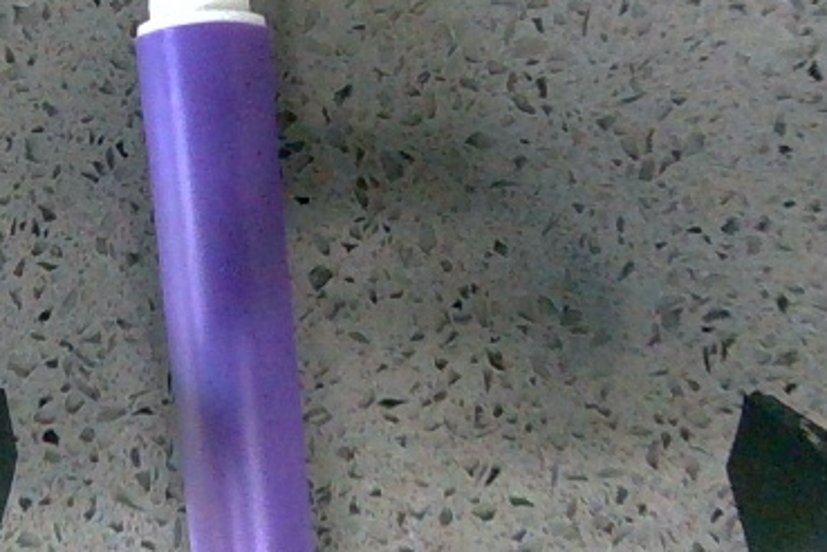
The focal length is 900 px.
- how much to nudge the hand left or right for the purple pen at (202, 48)
Use a full sentence.
- The lateral offset of the purple pen from the gripper fingertips is 1.8 centimeters left.
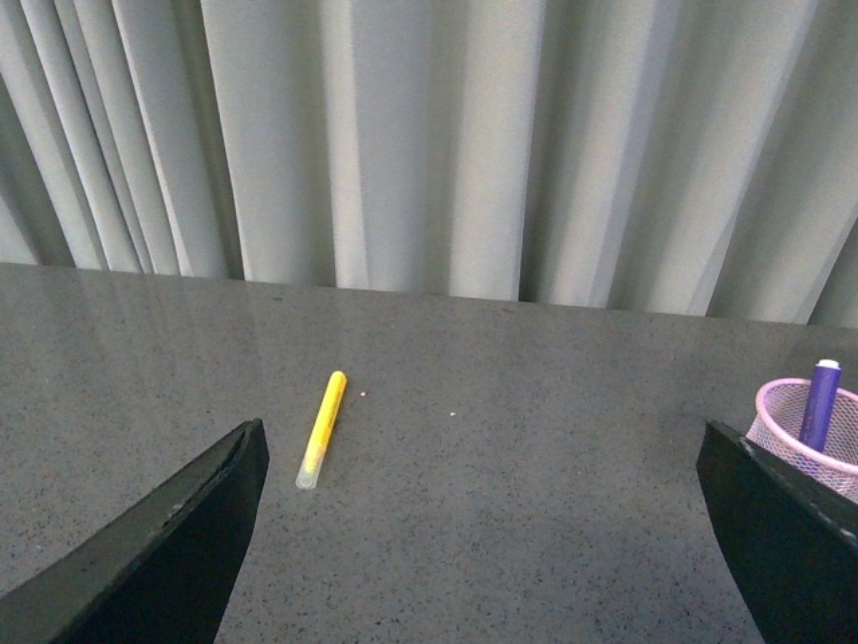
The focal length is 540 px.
- how much to nudge the hand left or right for the purple pen
Use a full sentence.
- The lateral offset of the purple pen from the gripper fingertips is 27.0 centimeters right.
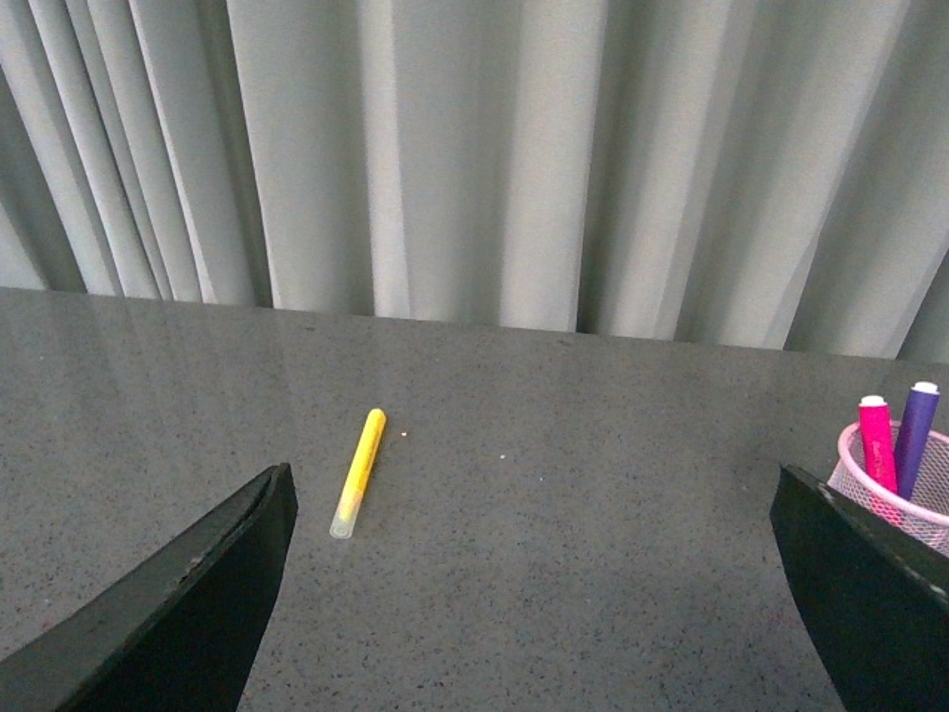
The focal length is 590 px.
- how much to nudge the hand left or right for the purple pen
Use a full sentence.
- The lateral offset of the purple pen from the gripper fingertips is 27.5 centimeters right.
